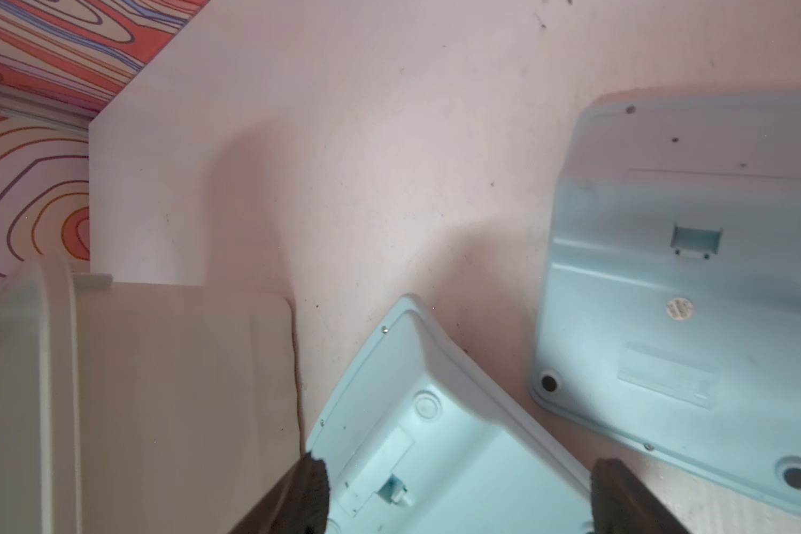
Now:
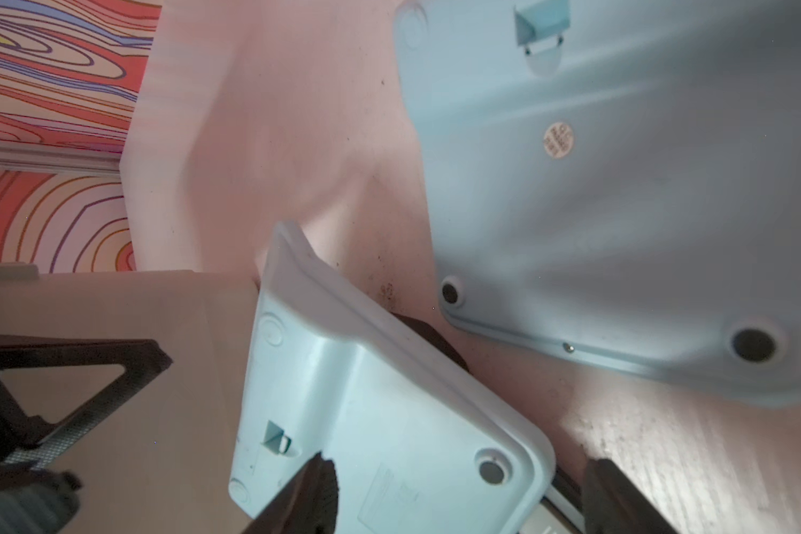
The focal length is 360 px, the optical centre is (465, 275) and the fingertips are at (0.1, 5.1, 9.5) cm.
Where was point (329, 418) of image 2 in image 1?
[450, 479]
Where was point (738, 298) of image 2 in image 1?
[791, 447]
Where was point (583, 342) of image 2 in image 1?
[664, 446]
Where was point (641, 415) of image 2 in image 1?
[692, 502]
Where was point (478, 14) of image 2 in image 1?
[644, 213]
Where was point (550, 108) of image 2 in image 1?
[680, 289]
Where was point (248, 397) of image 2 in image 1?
[376, 452]
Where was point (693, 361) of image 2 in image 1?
[750, 478]
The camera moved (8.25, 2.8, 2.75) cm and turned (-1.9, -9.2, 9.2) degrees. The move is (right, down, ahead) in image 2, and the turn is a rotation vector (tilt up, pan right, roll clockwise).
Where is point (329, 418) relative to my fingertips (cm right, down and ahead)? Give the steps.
Same point in image 1: (450, 479)
Lens distortion: small
Corrected for the turn = (450, 479) rotated by (1.9, 9.2, -9.2) degrees = (539, 461)
Shift in x = 539 - 329 = 210 px
Pixels from centre = 539 - 465 = 74 px
Depth = (focal length × move right - pixels from centre × move ahead) / shift = (360 × 8.25 - 74 × 2.75) / 210 = (2970 - 203.5) / 210 = 2766.5 / 210 = 13.2 cm
Right of the camera ≈ -5.0 cm
Down from the camera ≈ 4.9 cm
From the fingertips = (right, down, depth) - fingertips = (-5.0, 4.9, 13.2) - (0.1, 5.1, 9.5) = (-5.1, -0.2, 3.7) cm
If I closed now, would that point be between the fingertips? no
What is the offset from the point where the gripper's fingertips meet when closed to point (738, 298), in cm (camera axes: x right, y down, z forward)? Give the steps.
Same point in image 1: (791, 447)
Lens distortion: small
Corrected for the turn = (791, 447) rotated by (1.9, 9.2, -9.2) degrees = (938, 395)
Shift in x = 938 - 738 = 200 px
Pixels from centre = 938 - 465 = 473 px
Depth = (focal length × move right - pixels from centre × move ahead) / shift = (360 × 8.25 - 473 × 2.75) / 200 = (2970 - 1300.75) / 200 = 1669.25 / 200 = 8.3 cm
Right of the camera = (x - centre x) × depth / focal length = (738 - 465) × 8.3 / 360 = 6.3 cm
Down from the camera = (y - centre y) × depth / focal length = (298 - 275) × 8.3 / 360 = 0.5 cm
From the fingertips = (right, down, depth) - fingertips = (6.3, 0.5, 8.3) - (0.1, 5.1, 9.5) = (6.2, -4.6, -1.2) cm
If I closed now, would that point be between the fingertips? no
